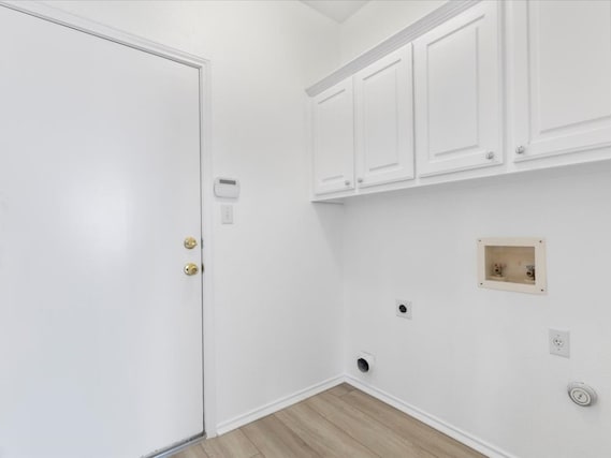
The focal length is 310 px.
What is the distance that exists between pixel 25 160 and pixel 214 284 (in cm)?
100

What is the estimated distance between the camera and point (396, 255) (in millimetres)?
2032

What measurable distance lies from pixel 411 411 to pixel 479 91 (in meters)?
1.81

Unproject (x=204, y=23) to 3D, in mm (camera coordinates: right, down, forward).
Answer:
(-566, -1156, 1772)

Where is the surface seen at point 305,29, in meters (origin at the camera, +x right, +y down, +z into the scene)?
(0.00, -1.42, 2.24)

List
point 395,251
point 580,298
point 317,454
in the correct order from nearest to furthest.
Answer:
point 580,298
point 317,454
point 395,251

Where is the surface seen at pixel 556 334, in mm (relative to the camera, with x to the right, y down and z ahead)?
(1095, 458, 1359)

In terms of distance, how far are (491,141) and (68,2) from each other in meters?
1.92

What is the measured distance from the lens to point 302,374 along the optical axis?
2172mm

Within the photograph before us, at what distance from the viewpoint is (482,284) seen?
1.61 metres

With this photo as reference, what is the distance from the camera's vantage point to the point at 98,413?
57.2 inches

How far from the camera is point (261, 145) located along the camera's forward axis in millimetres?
2003

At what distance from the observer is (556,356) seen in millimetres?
1364

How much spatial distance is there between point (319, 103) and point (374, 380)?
1.95 m

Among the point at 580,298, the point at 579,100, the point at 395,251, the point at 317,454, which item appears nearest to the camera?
the point at 579,100

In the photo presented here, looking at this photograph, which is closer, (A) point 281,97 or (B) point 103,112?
(B) point 103,112

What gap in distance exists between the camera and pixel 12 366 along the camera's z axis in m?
1.28

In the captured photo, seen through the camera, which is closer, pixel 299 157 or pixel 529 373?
pixel 529 373

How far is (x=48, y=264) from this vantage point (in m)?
1.35

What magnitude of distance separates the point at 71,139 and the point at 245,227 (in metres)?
0.93

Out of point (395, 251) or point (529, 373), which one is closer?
point (529, 373)

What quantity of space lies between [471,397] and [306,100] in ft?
6.85

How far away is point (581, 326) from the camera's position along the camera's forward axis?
4.25 ft
